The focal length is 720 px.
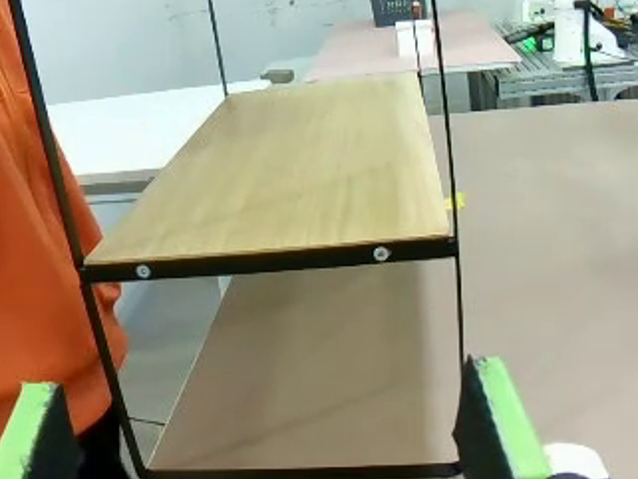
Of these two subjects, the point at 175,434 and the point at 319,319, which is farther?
the point at 319,319

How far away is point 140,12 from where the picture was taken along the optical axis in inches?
119.50

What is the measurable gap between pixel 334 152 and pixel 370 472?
0.22 m

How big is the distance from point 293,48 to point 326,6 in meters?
0.28

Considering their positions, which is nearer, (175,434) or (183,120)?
(175,434)

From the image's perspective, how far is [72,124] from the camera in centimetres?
144.8

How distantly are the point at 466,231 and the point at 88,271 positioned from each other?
449mm

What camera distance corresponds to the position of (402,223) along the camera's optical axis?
37.2cm

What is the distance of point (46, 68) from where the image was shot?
215.2 centimetres

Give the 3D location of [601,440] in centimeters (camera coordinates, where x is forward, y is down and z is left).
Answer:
(42.9, 13.0, -18.3)

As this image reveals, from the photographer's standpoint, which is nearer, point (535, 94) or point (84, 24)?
point (535, 94)

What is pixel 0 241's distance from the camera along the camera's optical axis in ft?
1.81

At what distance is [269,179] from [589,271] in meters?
0.33

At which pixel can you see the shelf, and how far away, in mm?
(287, 183), 456 mm

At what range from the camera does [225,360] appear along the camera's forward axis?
57.2 cm

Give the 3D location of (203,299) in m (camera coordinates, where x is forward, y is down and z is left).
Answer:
(2.547, 0.216, 0.407)

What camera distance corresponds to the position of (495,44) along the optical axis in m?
2.04

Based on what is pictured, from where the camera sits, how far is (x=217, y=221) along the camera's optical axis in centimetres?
40.8
